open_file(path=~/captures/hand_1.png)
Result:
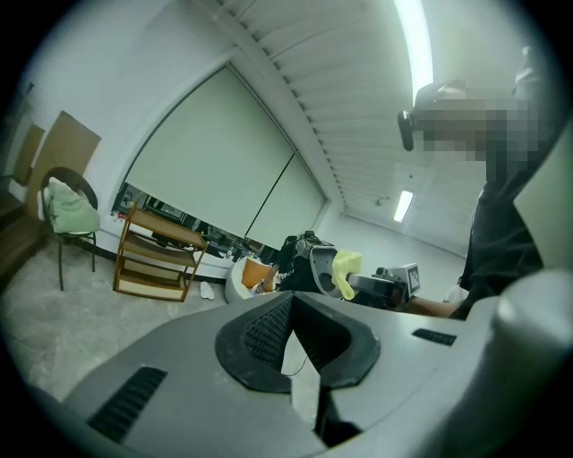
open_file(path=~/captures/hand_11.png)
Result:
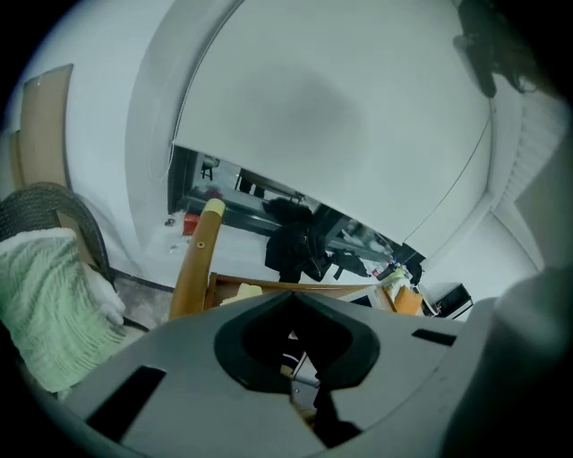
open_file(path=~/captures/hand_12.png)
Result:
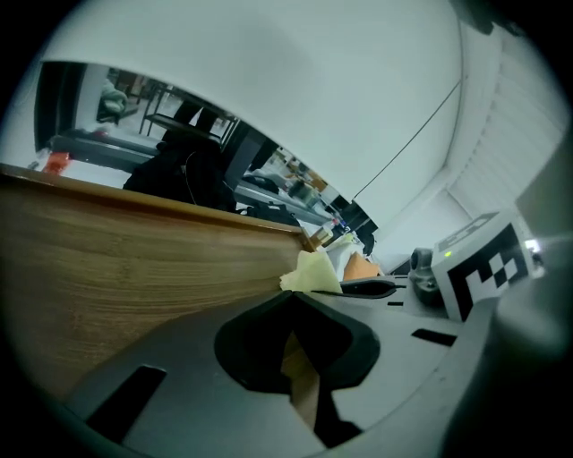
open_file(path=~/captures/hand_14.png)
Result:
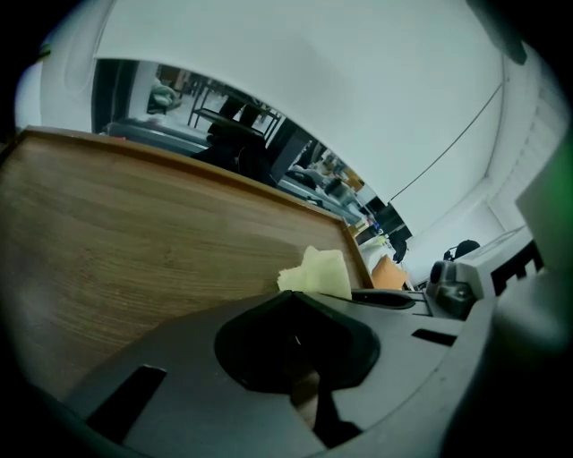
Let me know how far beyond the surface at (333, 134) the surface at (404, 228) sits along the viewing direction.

~1.33 m

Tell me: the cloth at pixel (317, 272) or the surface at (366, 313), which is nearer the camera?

the surface at (366, 313)

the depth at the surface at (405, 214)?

~1.09 m

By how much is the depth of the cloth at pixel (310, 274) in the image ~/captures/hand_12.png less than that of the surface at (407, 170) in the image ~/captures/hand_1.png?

1.53 m

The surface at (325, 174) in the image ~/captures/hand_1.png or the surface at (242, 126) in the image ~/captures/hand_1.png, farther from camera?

the surface at (325, 174) in the image ~/captures/hand_1.png

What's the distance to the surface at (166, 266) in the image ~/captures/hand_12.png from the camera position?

~0.08 m

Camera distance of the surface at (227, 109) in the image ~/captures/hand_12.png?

~0.29 m

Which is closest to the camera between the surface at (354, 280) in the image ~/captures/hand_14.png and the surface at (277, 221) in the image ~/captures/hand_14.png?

the surface at (277, 221) in the image ~/captures/hand_14.png

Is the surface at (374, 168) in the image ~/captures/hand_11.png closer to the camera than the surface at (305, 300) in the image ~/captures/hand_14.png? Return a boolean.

false

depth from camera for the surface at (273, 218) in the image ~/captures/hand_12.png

~0.71 m

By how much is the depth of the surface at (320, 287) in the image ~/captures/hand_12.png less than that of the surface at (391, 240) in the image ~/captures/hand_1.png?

3.04 m

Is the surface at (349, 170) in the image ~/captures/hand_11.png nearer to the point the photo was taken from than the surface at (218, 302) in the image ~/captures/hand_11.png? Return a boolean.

false

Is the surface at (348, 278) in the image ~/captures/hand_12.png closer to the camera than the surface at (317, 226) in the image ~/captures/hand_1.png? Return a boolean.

true

